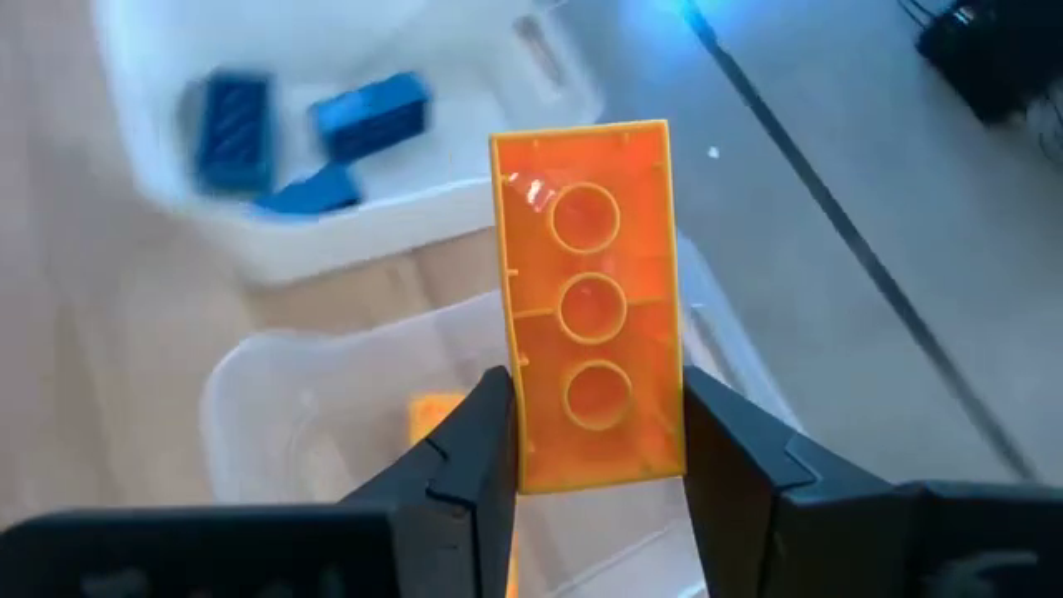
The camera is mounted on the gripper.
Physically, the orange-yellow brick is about 6.2 cm in length.
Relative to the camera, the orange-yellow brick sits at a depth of 9.2 cm.
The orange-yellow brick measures 3.0 cm across.
